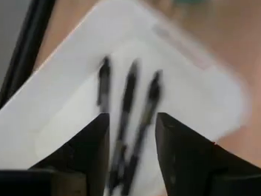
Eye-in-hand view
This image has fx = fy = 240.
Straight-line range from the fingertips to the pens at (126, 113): 13.7 centimeters.
